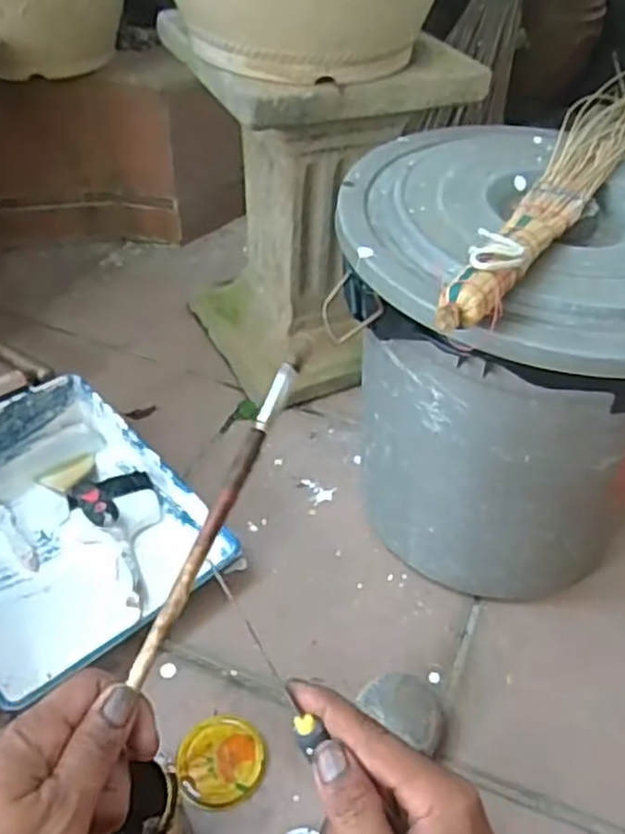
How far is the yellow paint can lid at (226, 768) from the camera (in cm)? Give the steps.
Edge pixels: (220, 715), (220, 809)
Real size ~ 9.0 cm
Size in the image = 809 - 715 = 94 px
Focal length ~ 720 px
Depth = focal length * real size / size in the image = 720 * 9.0 / 94 = 68.9 cm
